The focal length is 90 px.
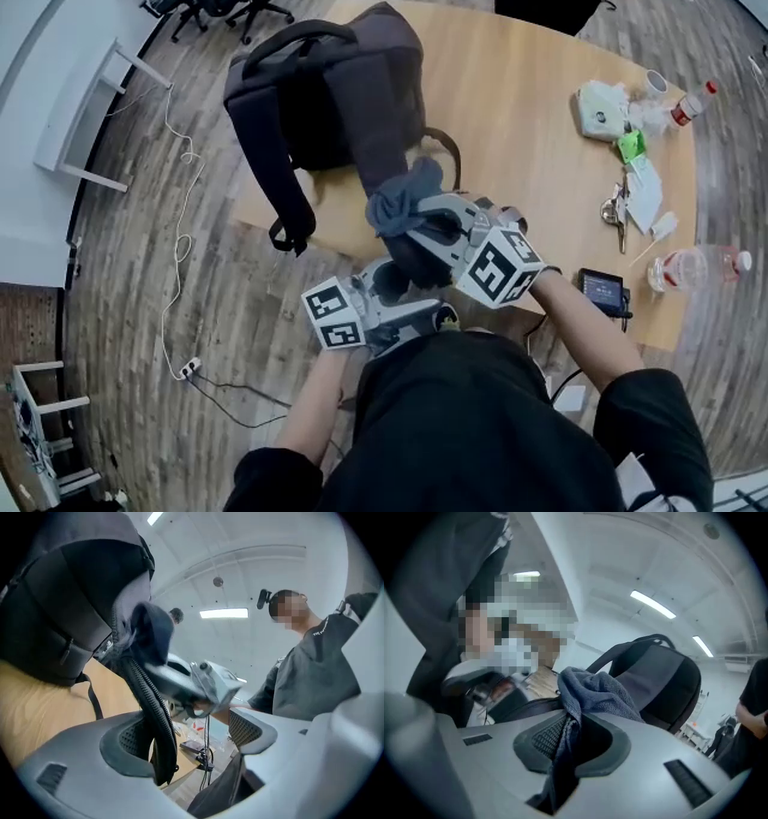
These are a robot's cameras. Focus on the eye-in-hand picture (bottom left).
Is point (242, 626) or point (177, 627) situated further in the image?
point (177, 627)

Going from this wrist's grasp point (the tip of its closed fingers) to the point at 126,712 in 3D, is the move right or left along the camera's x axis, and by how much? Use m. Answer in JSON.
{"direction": "left", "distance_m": 0.301}

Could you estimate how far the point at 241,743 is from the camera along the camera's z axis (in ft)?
0.251

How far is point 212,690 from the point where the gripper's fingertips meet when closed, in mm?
53

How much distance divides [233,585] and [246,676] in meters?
4.650

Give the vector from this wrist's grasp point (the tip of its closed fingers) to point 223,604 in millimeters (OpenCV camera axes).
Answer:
(970, -1935, 2324)

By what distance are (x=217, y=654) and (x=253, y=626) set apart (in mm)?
2613

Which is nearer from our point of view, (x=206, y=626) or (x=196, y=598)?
(x=196, y=598)

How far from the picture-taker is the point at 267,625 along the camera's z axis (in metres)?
2.142

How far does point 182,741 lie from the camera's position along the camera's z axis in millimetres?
408

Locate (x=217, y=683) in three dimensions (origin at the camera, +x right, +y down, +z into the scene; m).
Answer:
(0.046, 0.034, 0.161)

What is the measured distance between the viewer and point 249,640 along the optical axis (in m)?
2.984

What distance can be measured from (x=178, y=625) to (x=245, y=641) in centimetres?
338.2

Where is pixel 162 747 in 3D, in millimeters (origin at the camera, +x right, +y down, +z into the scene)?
(-30, 83, 70)

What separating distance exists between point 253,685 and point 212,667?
6.318 meters

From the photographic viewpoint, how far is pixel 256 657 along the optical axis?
3379 millimetres

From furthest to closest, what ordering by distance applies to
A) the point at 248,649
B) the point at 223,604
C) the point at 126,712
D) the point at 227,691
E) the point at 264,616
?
the point at 248,649
the point at 223,604
the point at 264,616
the point at 126,712
the point at 227,691

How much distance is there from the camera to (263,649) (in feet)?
9.543

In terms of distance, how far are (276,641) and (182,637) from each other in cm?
477.6

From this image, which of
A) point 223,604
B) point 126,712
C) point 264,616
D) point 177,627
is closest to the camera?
point 126,712

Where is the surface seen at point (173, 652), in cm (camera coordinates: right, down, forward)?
(-119.2, -78.8, 563.2)

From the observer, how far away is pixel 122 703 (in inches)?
14.09

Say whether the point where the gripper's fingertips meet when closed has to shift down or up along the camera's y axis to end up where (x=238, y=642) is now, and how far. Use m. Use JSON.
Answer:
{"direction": "up", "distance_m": 0.955}

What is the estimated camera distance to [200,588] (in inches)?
92.18

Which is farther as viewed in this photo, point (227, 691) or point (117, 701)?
point (117, 701)

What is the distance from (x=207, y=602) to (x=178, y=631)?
110.50 inches

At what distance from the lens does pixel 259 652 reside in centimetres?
307.9
